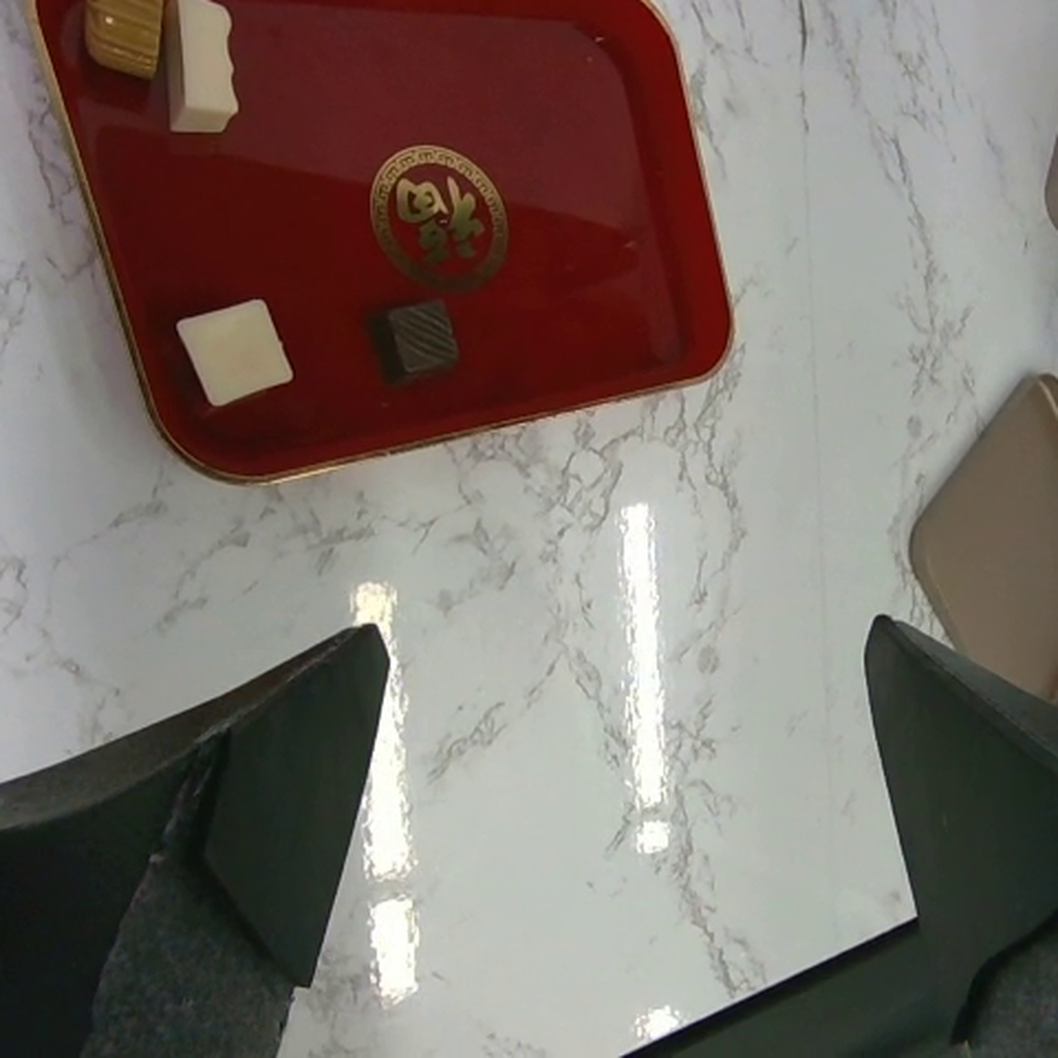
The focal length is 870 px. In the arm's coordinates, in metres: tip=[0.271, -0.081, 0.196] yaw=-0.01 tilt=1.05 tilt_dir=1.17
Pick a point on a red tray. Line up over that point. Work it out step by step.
Red tray: pixel (545, 104)
Spot straight below the gripper: (332, 611)
Offset right in the picture ≈ 0.081 m
Offset up in the picture ≈ 0.207 m
Picture right, in the arm's axes = (cos(yaw), sin(yaw)) = (cos(-0.01), sin(-0.01)) = (1.000, -0.010)
Picture up, in the arm's axes = (-sin(yaw), cos(yaw)) = (0.010, 1.000)
Move = offset right · picture right + offset up · picture up = 0.081 · (1.000, -0.010) + 0.207 · (0.010, 1.000) = (0.083, 0.206) m
New position = tip + move = (0.271, -0.081) + (0.083, 0.206) = (0.354, 0.125) m
Length of the move = √(0.083² + 0.206²) = 0.222 m
Lined up before moving (within 0.02 m)? 0.222 ≥ 0.02, so no
